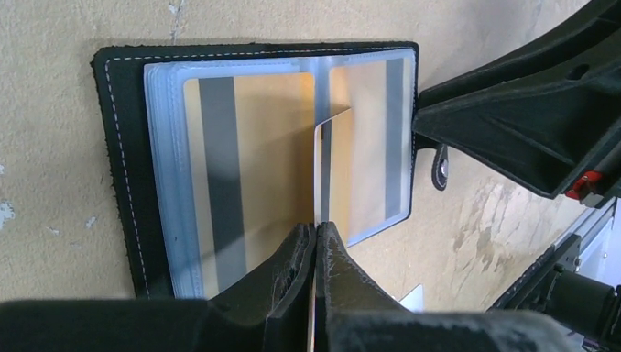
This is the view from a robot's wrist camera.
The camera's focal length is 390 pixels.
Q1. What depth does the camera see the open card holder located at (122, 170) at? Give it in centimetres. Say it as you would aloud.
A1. thirteen centimetres

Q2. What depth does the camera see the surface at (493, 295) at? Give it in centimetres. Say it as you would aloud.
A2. thirty-seven centimetres

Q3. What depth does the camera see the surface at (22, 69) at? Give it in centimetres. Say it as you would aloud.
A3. eleven centimetres

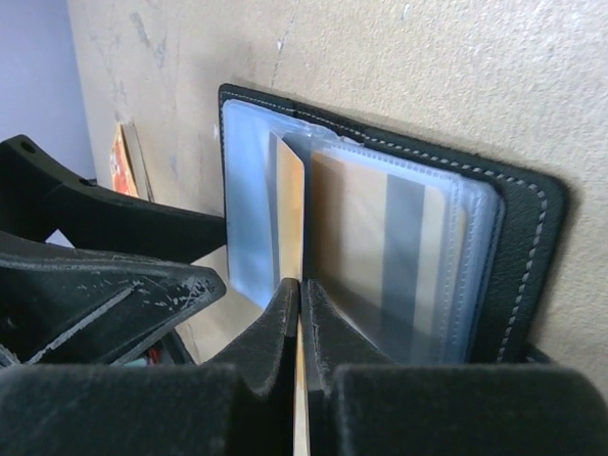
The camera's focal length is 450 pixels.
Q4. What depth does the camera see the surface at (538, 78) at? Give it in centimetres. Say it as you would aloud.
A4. nine centimetres

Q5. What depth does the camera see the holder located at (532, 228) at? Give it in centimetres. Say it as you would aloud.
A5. nine centimetres

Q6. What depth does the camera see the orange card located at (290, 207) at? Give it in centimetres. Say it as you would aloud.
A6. sixteen centimetres

